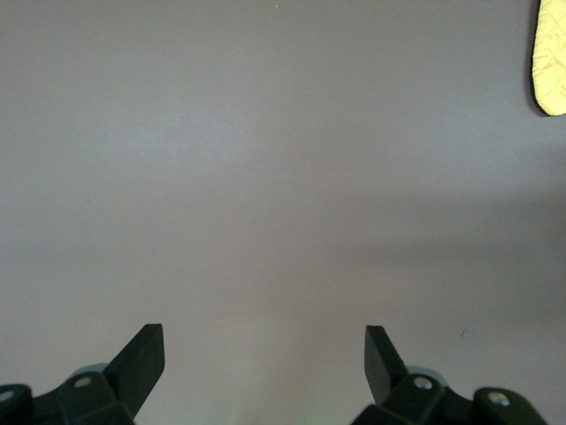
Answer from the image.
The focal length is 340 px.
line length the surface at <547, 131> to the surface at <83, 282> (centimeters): 89.7
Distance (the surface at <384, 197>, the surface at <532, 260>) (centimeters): 30.0
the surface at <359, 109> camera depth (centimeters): 59.5
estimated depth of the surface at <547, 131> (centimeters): 58.9
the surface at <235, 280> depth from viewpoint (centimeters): 65.1
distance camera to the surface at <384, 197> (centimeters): 61.7
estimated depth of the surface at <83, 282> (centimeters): 66.5
